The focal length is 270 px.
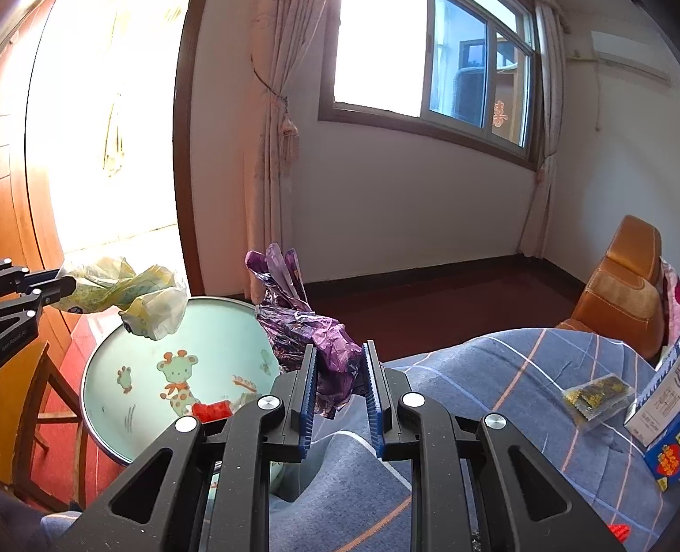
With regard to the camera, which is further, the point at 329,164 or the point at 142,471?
the point at 329,164

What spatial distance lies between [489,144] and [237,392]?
5.965 ft

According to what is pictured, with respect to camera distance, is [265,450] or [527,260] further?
[527,260]

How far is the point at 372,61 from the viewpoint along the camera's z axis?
96.2 cm

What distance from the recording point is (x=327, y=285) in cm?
136.1

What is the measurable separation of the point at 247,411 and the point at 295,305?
9.0 centimetres

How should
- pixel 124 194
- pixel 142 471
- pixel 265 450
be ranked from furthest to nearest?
pixel 124 194
pixel 265 450
pixel 142 471

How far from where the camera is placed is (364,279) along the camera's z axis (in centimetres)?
144.4

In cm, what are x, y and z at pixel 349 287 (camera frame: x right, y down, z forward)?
(4.7, 6.0, 142.3)

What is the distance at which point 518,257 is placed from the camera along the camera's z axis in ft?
6.722

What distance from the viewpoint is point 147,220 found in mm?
2097

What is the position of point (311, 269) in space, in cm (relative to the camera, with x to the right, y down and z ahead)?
(-13.7, -3.0, 129.2)

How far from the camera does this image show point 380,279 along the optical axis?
149.2 cm

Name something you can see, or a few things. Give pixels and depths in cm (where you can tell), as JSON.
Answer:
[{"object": "crumpled purple foil wrapper", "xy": [305, 329], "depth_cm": 13.2}, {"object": "basin", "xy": [119, 413], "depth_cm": 19.2}, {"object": "wooden stool", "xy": [44, 413]}, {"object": "orange leather chair", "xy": [627, 289]}, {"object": "blue checked cloth", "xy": [495, 404], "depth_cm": 17.8}, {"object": "small gold packet", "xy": [598, 393]}]

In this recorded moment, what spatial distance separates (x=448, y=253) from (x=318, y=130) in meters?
1.122

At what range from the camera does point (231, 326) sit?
302mm

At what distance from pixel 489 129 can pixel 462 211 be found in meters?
0.628

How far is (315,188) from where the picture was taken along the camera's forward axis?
1.104 metres
